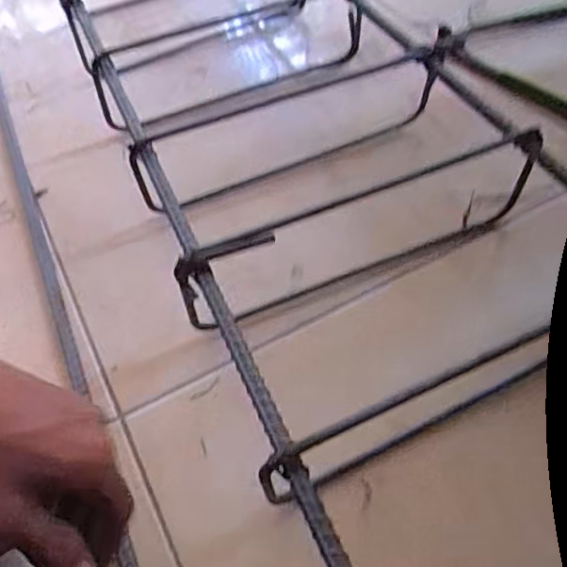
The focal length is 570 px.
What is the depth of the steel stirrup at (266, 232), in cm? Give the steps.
Opposite edges: (183, 297), (530, 171)
Real size: about 28.5 cm
Apparent size = sqrt((530 - 183)^2 + (297 - 171)^2) = 369 px
Depth = focal length * real size / apparent size = 570 * 28.5 / 369 = 44.0 cm
